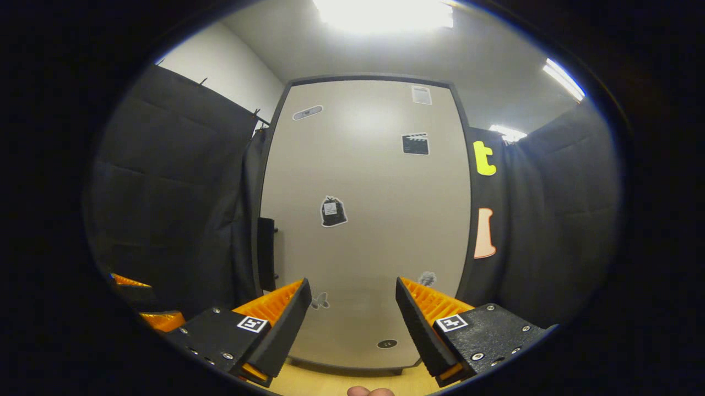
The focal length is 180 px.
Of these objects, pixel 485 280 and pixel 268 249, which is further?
pixel 485 280

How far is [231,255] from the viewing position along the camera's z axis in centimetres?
81.5

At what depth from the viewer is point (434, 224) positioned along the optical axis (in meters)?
0.25

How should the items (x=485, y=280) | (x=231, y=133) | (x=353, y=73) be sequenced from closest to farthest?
(x=353, y=73)
(x=485, y=280)
(x=231, y=133)

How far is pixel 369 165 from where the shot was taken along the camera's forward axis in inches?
10.94

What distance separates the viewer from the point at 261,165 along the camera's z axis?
30.9 centimetres

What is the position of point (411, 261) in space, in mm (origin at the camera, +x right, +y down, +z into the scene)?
(91, 105, 250)

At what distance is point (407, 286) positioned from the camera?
125mm

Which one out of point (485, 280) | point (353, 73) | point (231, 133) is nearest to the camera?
point (353, 73)

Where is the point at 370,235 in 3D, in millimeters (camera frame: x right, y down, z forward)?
(27, 58, 265)

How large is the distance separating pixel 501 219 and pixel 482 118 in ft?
4.83

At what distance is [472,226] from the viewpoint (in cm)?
23.5

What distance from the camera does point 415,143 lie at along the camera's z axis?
26.9cm

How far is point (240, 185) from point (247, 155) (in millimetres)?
257

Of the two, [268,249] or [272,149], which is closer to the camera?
[268,249]

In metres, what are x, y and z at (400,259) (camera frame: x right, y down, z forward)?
(0.073, 0.102, 0.253)

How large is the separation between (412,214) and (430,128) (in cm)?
17.8

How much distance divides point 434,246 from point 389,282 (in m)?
0.10

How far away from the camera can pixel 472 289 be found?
2.344ft

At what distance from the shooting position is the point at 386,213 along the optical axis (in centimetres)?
26.5

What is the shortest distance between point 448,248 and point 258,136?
1456 mm

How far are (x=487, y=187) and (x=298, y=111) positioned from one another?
112.0cm

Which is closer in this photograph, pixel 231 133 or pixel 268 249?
pixel 268 249
